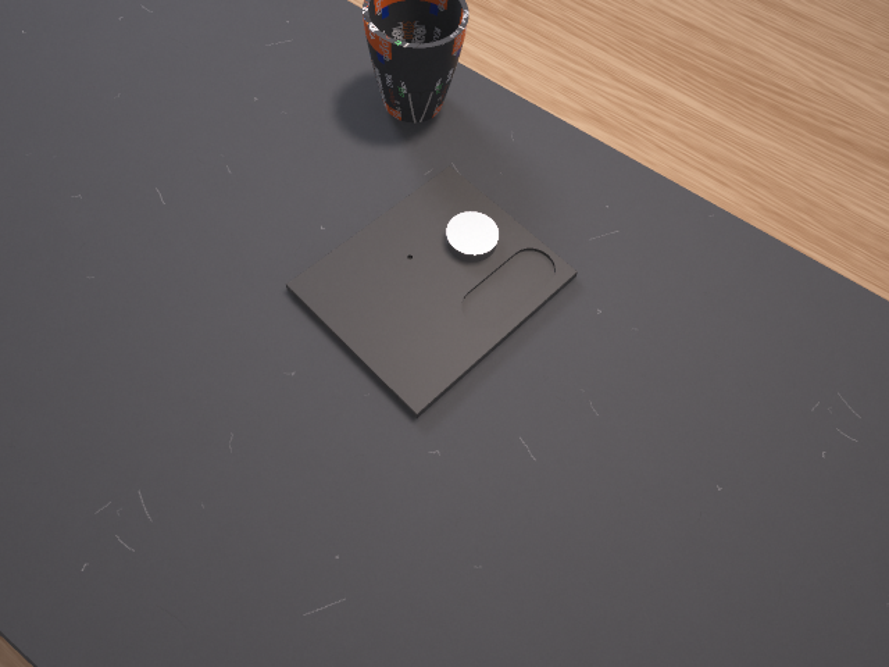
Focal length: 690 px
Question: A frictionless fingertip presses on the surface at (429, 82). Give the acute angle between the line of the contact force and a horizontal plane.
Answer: roughly 10°

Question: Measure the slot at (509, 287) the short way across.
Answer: roughly 3.7 cm

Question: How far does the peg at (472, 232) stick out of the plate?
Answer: roughly 1.0 cm

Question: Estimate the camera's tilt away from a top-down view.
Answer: roughly 28°

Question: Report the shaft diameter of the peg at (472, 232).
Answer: roughly 4.1 cm

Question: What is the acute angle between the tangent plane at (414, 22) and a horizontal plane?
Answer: roughly 81°

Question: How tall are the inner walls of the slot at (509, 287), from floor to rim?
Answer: roughly 0.3 cm

